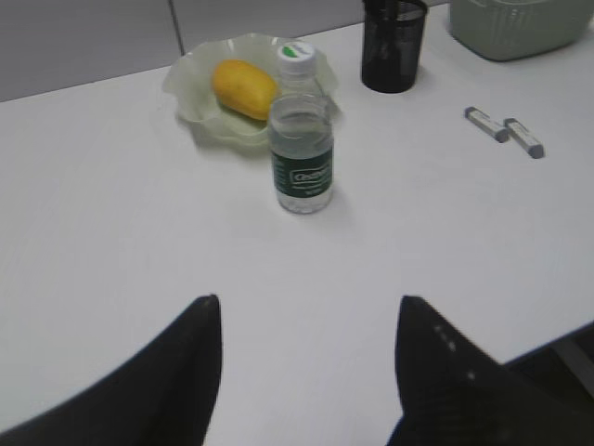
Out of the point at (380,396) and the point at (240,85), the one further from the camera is the point at (240,85).
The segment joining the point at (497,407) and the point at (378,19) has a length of 56.6 cm.
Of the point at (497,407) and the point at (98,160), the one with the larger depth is the point at (98,160).
